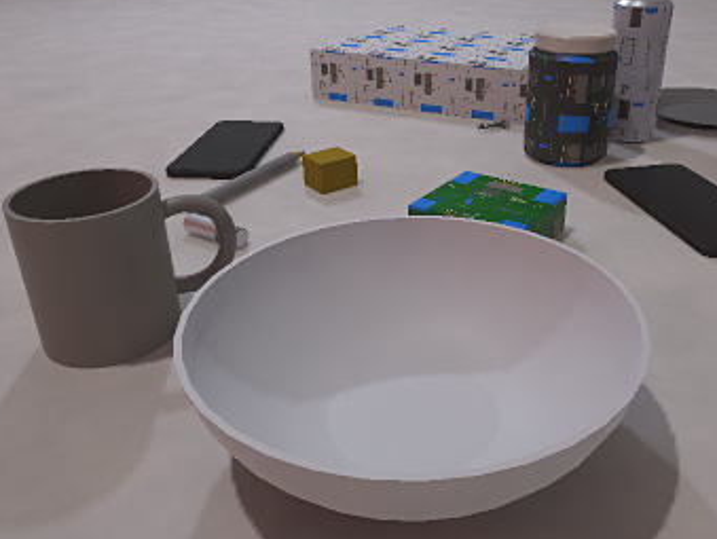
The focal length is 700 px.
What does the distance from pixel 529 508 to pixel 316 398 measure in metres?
0.112

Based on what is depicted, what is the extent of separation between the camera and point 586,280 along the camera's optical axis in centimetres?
32.8

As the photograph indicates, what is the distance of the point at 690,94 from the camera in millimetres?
773

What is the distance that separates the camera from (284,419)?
31.9cm

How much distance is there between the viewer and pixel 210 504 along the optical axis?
291 millimetres

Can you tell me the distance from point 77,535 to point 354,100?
2.043 feet

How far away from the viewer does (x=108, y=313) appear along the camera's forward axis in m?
0.364

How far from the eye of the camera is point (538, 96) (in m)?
0.591

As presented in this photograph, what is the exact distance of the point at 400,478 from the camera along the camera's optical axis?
0.701 ft

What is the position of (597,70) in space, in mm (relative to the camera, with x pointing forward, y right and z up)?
(562, 200, 167)

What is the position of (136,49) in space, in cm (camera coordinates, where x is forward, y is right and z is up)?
(113.6, -35.2, 35.3)

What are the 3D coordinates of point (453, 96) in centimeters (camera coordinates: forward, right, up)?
(75.0, 10.5, 19.1)

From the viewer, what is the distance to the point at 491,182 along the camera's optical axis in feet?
1.649

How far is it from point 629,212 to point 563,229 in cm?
6.6

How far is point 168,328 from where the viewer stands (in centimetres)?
39.3
